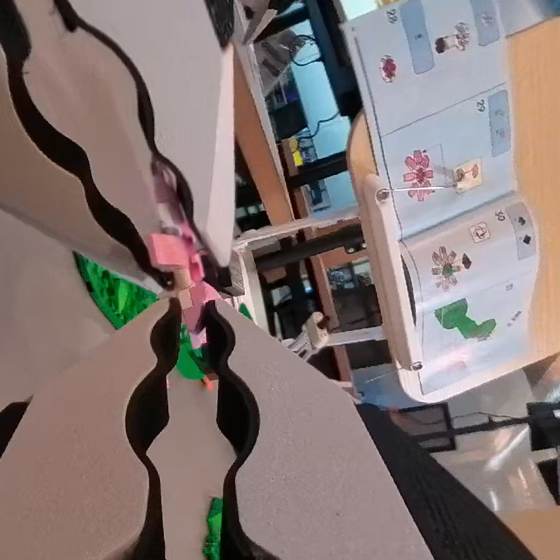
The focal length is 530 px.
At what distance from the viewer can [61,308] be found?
0.690 ft

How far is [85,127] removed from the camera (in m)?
0.300

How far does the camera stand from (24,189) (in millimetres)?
122

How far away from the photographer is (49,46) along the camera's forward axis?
0.283 m

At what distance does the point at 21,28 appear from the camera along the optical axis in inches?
4.50

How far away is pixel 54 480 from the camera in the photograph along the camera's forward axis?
7.2cm

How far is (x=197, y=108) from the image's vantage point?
0.410 feet

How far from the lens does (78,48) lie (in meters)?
0.328

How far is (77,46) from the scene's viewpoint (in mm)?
325
